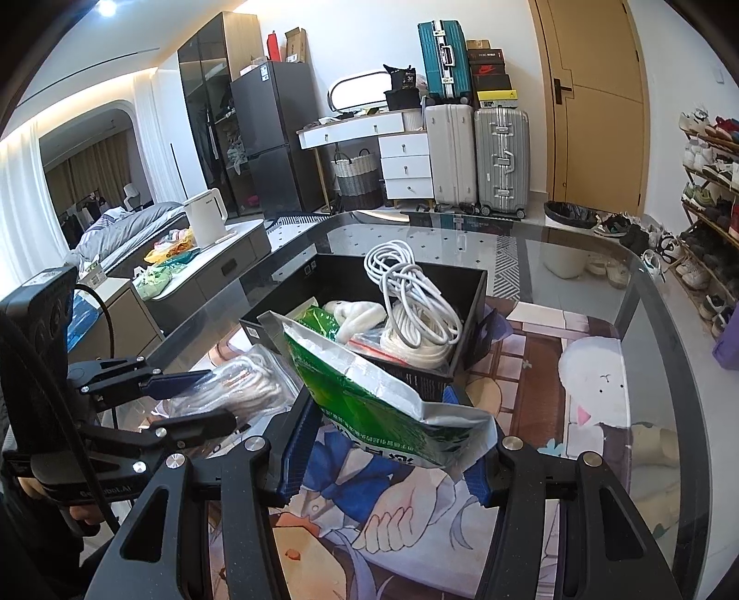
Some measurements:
Query: Which is farther out, the printed cartoon mat at pixel (545, 369) or the spot at pixel (241, 352)?
Result: the spot at pixel (241, 352)
Query: So how far away from us is the spot at pixel (461, 271) in this picture? A rough figure will do.
Result: roughly 230 mm
Query: From where this photo was taken, how far away is the spot at pixel (377, 189)? A rough figure will do.
Result: roughly 2017 mm
Query: Estimate how far the spot at pixel (598, 167) lies from the printed cartoon mat at pixel (545, 369) in the physical scene. A rough figure will do.
Result: roughly 2345 mm
Query: How far does the camera sit from the spot at pixel (325, 236)? A rough figure will do.
Result: roughly 584 mm
Query: Could you check which is nearer to the camera, the spot at pixel (507, 419) or the spot at pixel (598, 167)?
Result: the spot at pixel (507, 419)
Query: Estimate depth: the spot at pixel (419, 100). A rough figure will do.
Result: roughly 1460 mm
